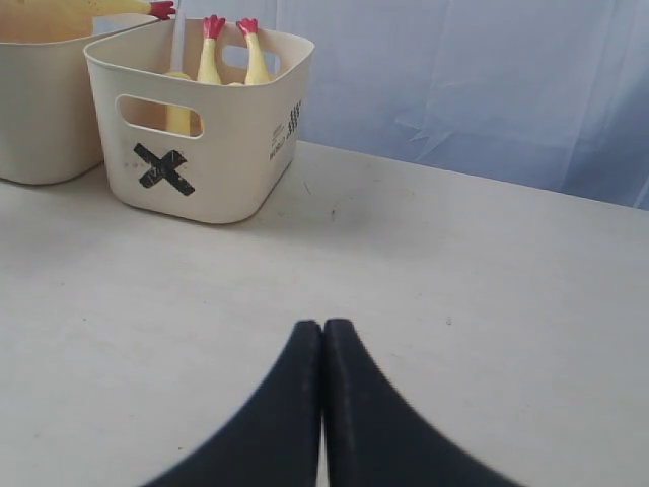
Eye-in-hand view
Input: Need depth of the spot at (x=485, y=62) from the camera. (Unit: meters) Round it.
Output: 0.71 meters
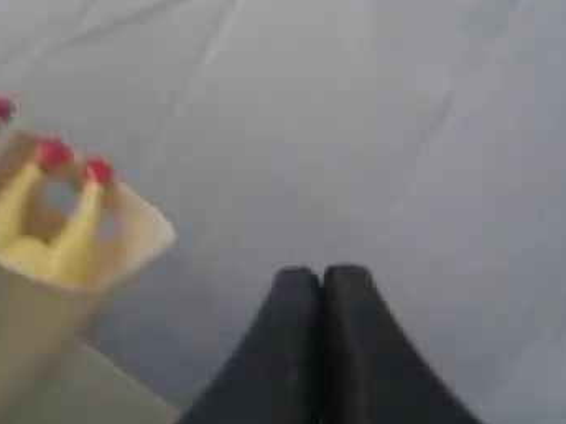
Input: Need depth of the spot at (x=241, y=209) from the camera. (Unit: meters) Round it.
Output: 0.84 meters
